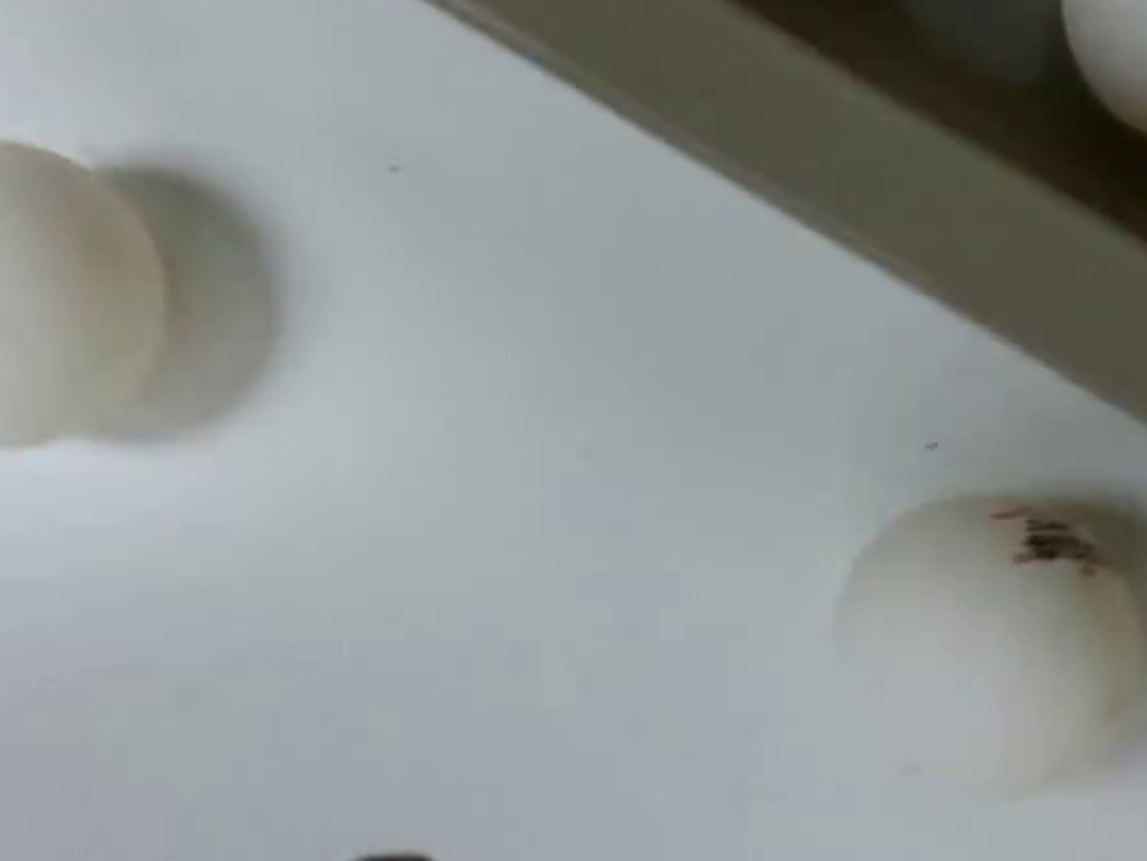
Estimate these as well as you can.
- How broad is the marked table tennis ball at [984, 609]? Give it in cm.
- Approximately 3.8 centimeters
